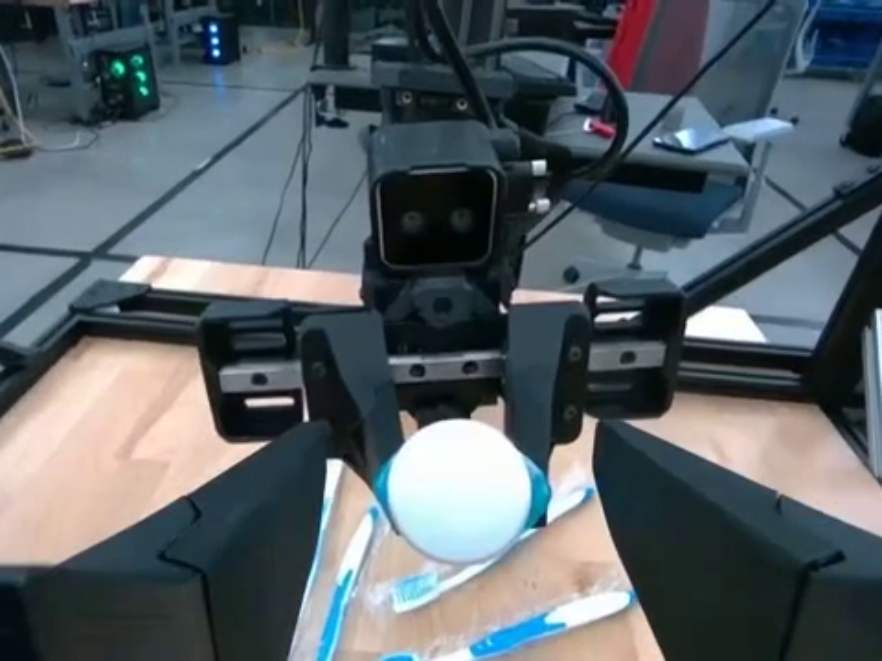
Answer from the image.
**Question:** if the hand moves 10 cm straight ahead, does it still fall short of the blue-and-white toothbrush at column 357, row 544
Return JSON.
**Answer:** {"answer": true}

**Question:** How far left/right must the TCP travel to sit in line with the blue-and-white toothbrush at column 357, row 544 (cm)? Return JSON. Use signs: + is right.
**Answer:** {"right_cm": -4.1}

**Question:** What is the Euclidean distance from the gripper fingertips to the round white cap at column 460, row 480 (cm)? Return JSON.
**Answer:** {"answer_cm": 1.0}

